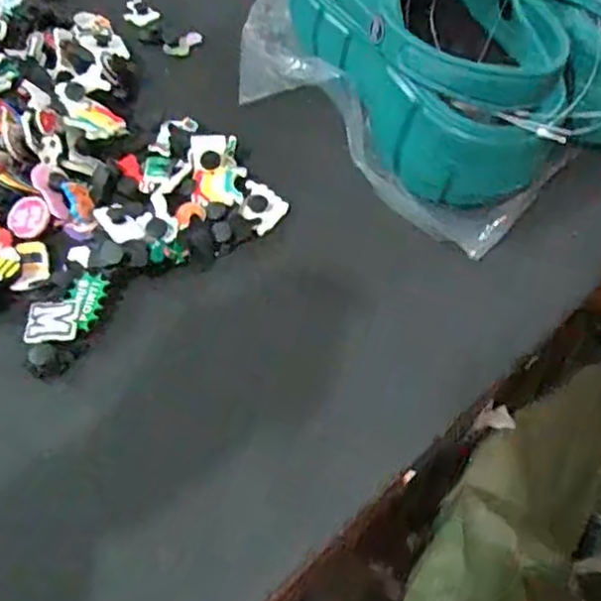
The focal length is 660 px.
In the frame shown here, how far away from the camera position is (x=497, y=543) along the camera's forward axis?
0.56 metres

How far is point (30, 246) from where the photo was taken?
348 mm

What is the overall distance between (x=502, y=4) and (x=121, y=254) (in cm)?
25.7

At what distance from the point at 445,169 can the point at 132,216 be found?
17.6cm

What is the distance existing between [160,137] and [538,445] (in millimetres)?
501

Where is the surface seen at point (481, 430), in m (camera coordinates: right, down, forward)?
(0.180, 0.130, 0.658)

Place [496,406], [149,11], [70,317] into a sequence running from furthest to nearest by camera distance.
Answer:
[496,406], [149,11], [70,317]

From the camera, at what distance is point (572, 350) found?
0.69 meters

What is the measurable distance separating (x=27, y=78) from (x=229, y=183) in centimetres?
14.3

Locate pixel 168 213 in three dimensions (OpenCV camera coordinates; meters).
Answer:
(-0.073, -0.048, 0.363)

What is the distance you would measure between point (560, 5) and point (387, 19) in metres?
0.10

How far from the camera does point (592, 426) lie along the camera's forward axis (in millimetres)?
677

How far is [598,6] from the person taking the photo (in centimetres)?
37.5

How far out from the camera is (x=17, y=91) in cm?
39.2

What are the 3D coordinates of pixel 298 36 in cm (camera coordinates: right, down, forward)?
(-0.2, -18.2, 45.4)

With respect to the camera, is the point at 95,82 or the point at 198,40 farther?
the point at 198,40

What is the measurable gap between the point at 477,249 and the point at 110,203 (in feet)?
0.68

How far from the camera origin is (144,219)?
1.171 ft

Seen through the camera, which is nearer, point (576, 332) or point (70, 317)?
point (70, 317)

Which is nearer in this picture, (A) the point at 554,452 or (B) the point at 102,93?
(B) the point at 102,93

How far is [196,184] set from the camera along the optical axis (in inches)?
14.89

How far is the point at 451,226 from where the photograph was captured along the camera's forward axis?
375 millimetres

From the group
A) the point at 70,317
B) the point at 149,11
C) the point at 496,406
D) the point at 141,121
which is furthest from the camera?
the point at 496,406
